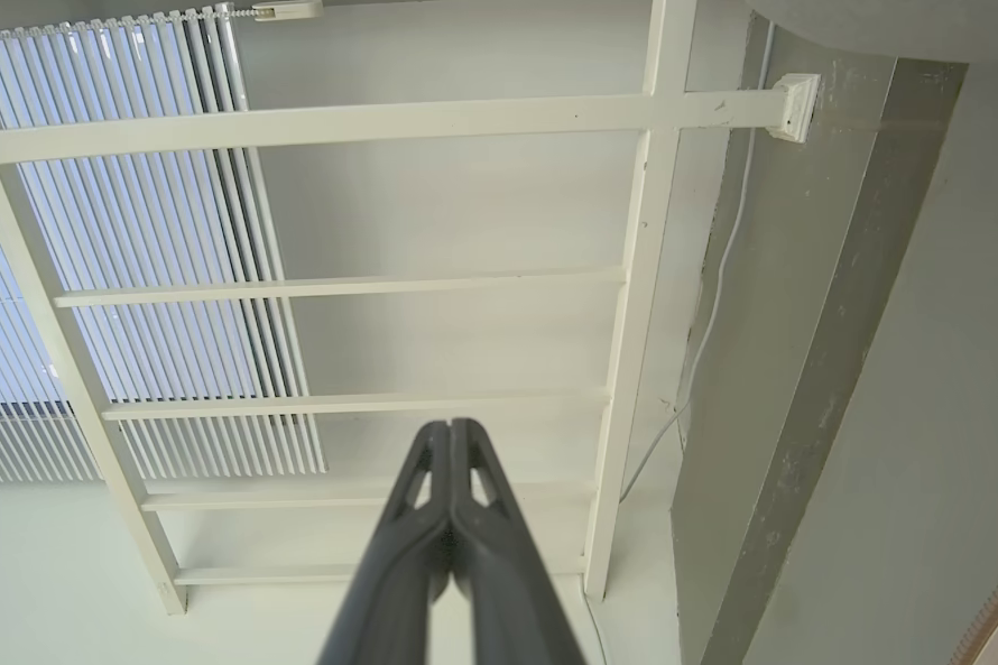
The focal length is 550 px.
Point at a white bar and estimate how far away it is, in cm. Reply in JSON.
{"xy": [340, 286], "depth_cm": 76.3}
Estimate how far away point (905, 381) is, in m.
0.587
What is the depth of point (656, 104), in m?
0.634
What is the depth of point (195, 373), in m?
1.038
